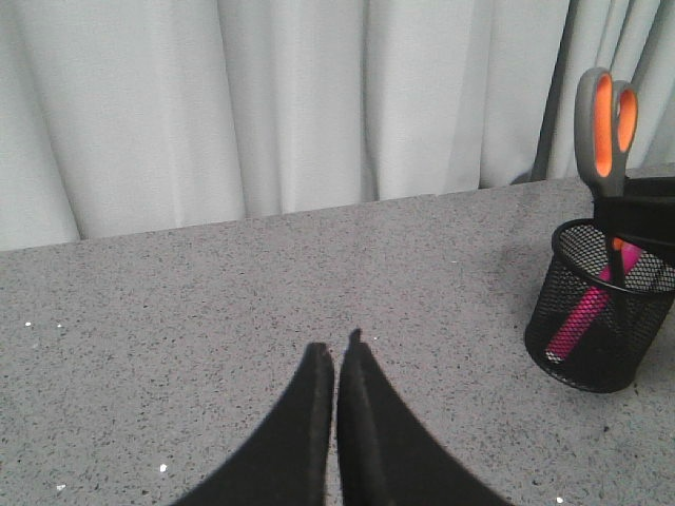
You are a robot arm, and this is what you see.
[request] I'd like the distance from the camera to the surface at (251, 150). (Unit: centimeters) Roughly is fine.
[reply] About 53 cm.
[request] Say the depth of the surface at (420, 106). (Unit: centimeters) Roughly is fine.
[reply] It's about 54 cm away.
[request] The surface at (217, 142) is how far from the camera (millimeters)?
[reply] Roughly 487 mm.
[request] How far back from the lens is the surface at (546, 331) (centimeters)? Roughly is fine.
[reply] 39 cm, roughly.
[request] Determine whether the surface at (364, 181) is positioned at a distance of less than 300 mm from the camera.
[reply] Nope
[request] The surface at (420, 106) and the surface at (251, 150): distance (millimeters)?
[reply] Somewhere around 179 mm.
